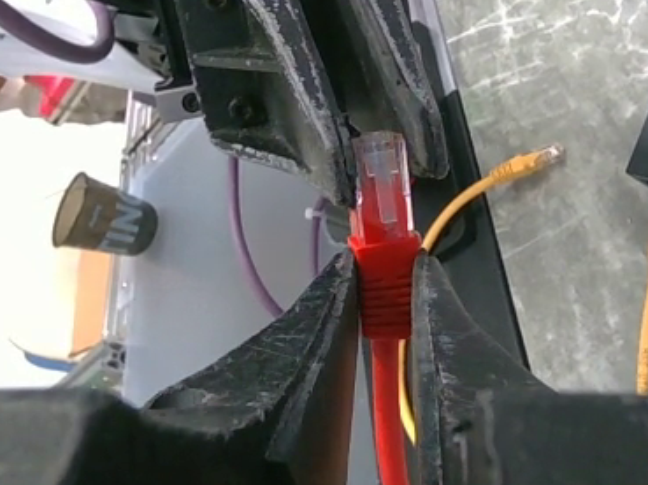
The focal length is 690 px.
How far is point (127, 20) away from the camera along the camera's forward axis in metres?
0.319

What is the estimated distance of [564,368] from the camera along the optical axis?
34.3 centimetres

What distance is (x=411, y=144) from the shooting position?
0.131m

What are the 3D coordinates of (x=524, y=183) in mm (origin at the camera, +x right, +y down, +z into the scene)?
(118, -35, 398)

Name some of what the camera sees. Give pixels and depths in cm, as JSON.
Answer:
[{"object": "red plug", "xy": [381, 206], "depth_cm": 13.9}]

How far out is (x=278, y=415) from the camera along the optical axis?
0.229ft

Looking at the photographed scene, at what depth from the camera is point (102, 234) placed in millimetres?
803

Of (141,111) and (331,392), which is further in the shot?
(141,111)

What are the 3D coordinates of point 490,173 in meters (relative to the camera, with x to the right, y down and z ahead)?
(0.099, -0.041, 0.401)

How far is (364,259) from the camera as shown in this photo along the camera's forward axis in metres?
0.140

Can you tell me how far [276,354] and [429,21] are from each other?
1.536 feet

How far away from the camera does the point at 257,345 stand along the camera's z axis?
0.318 feet

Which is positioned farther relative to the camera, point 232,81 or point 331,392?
point 232,81

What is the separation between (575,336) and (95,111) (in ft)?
4.371

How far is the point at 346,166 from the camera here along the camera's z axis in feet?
0.424

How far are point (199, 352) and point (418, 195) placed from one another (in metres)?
0.301

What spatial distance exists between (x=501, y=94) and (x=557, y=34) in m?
0.052

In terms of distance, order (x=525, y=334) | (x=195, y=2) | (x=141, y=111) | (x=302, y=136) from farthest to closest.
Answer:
(x=141, y=111) → (x=525, y=334) → (x=195, y=2) → (x=302, y=136)
